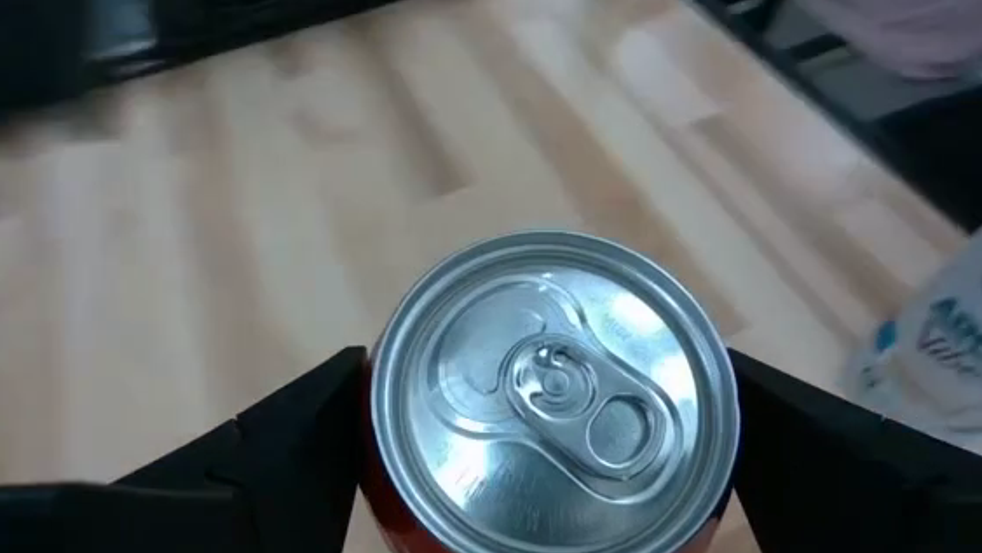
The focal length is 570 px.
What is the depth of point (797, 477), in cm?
7.8
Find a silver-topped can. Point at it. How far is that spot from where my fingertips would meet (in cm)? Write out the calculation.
Where the fingertips would meet: pixel (540, 376), depth ~ 11.0 cm
Silver-topped can: pixel (555, 405), depth ~ 8.6 cm
Ahead = object depth - fingertip depth = 8.6 - 11.0 = -2.4 cm
Right of the fingertips ~ 0.0 cm
Down from the fingertips ~ 0.0 cm
Total distance = sqrt(ahead**2 + right**2 + down**2) = sqrt((-2.4)**2 + 0.0**2 + 0.0**2) = 2.4 cm
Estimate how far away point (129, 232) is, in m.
0.321
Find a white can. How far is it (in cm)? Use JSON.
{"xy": [946, 370], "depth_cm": 20.0}
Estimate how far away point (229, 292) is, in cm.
29.7
